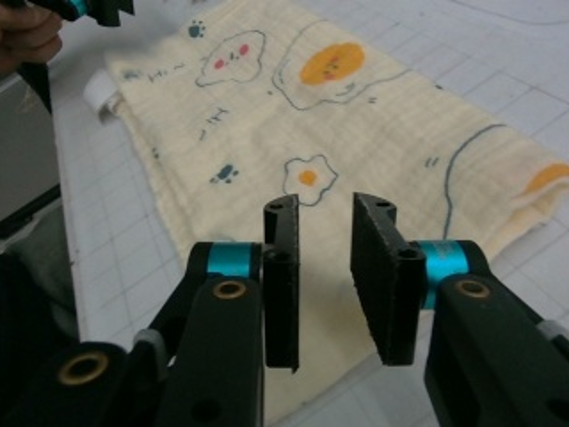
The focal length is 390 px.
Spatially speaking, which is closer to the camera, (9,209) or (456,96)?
(456,96)

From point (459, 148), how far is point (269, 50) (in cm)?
16.2

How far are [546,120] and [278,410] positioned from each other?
6.22 inches

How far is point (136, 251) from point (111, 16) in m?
0.176

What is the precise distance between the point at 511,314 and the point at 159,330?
0.060 m

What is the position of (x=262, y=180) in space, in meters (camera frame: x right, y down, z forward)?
(-0.011, -0.017, 0.198)

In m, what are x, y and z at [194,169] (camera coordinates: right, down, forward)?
(-0.052, -0.025, 0.223)

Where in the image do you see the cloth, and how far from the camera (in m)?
(336, 125), 0.200 m

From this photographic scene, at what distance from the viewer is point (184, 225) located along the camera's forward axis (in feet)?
0.662

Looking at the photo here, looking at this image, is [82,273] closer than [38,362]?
Yes

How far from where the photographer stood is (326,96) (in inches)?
8.48

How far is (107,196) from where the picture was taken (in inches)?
9.41

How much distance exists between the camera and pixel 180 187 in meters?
0.218

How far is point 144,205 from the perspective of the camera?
0.222 meters

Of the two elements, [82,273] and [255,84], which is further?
[255,84]

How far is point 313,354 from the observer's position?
0.138 m

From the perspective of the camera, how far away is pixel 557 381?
0.048 meters

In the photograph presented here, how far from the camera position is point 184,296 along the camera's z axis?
0.254 ft
